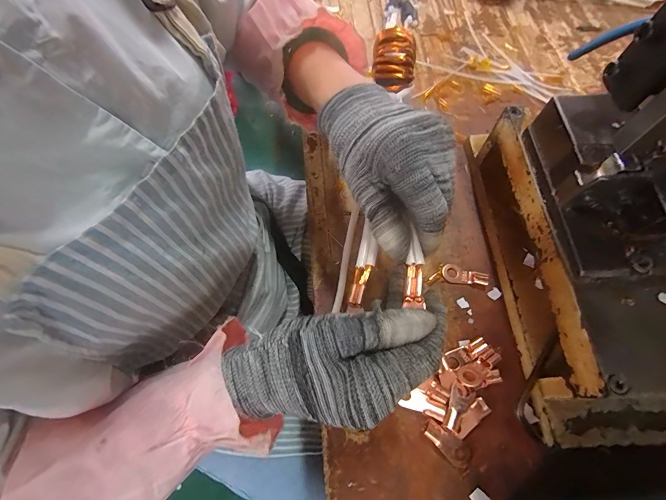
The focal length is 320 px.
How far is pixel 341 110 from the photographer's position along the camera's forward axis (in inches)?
8.64

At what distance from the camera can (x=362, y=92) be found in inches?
8.76

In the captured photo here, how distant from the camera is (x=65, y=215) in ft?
0.527

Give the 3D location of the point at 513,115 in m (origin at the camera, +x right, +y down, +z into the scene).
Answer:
(0.159, -0.118, 0.282)

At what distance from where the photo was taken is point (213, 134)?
0.214 meters

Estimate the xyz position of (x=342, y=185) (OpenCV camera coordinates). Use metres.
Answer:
(0.011, -0.069, 0.345)

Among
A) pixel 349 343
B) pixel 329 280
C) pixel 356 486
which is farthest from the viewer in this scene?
pixel 329 280

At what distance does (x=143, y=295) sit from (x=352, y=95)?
0.621ft

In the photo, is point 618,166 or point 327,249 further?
point 327,249

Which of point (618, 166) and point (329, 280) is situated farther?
point (329, 280)

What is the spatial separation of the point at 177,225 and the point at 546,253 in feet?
0.862

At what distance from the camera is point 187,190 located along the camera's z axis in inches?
8.08

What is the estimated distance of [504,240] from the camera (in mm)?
306

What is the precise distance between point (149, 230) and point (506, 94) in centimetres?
43.6

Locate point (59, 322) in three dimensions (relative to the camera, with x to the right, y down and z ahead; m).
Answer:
(-0.140, 0.037, 0.164)

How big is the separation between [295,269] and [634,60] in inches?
14.15

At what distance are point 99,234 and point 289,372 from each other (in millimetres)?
119

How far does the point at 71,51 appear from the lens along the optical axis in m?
0.142

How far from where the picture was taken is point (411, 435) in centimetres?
25.0

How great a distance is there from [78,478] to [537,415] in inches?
12.22

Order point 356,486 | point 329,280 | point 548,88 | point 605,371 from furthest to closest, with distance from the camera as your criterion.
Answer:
point 548,88 > point 329,280 > point 356,486 > point 605,371

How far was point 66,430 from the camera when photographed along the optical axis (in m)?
0.183

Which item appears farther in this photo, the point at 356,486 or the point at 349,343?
the point at 356,486
